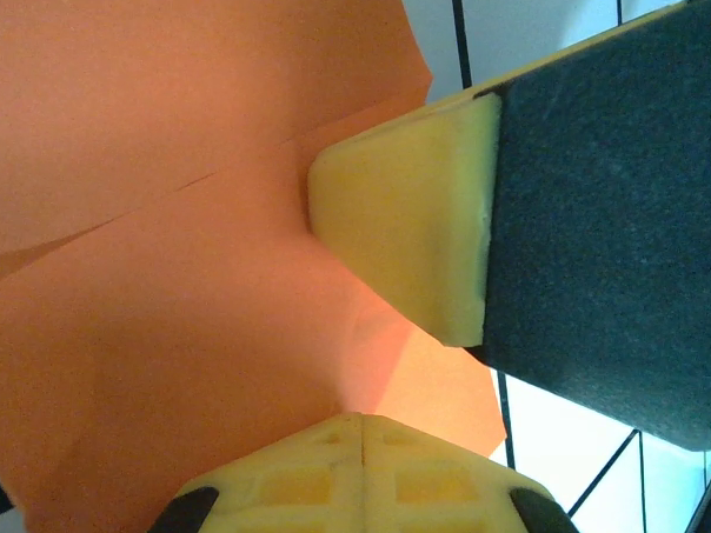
### Checking: how far is the paper near x=152, y=220 from my camera right now? No need to be exact. Answer in a sentence.
The estimated depth of the paper near x=152, y=220 from the camera is 7 cm.

### How far away from the viewer does the spot at x=689, y=454 sit? No need to be exact. Answer in a sentence.
Relative to the camera, the spot at x=689, y=454 sits at a depth of 26 cm.

### Checking: how far is the spot at x=157, y=368 from my camera right now? No need to be exact. Answer in a sentence.
The camera's distance to the spot at x=157, y=368 comes out to 7 cm.

### The paper near x=152, y=220 is how far from the spot at x=370, y=420? No need to be exact. Answer in a sentence.
A string stretched from the spot at x=370, y=420 to the paper near x=152, y=220 would measure 5 cm.

### Where along the depth axis is the spot at x=370, y=420, counting from the camera? No need to be exact. Tell me briefly.
The spot at x=370, y=420 is at a depth of 9 cm.

### How far away from the viewer does the spot at x=192, y=32 sit? No need to be exact. Answer in a sentence.
The spot at x=192, y=32 appears at a camera distance of 7 cm.

### Checking: how far is the spot at x=273, y=99 from my camera right now? No need to be exact. Answer in a sentence.
The camera sees the spot at x=273, y=99 at a depth of 8 cm.

